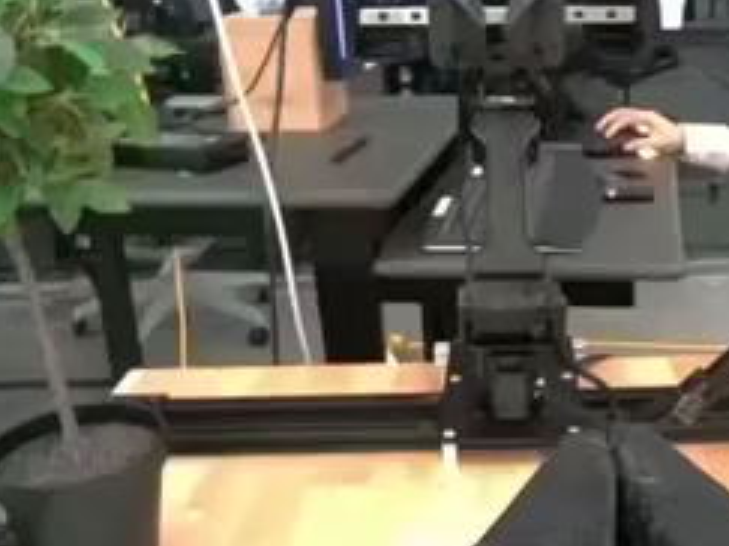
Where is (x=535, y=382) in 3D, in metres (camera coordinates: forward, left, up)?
(0.822, -0.148, -0.094)

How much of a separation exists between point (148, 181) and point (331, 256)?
241 millimetres

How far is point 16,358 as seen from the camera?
9.887 feet

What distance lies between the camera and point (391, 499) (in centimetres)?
76.1

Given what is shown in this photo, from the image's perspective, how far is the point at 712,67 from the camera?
3346 mm

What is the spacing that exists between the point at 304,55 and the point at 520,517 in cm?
128.3

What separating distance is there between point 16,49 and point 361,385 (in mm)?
495

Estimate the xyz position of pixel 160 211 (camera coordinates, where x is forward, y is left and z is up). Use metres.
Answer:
(1.139, 0.222, 0.068)

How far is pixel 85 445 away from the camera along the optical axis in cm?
70.8

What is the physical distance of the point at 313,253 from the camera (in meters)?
1.12

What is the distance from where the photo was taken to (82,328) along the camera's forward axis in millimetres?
3094

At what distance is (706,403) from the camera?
78.6cm

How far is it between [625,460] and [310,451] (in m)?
0.77

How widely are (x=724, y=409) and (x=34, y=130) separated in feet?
1.91

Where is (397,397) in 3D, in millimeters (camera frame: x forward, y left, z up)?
(891, -33, -114)

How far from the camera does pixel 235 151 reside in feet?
4.02

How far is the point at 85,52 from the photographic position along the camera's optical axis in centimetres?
55.5
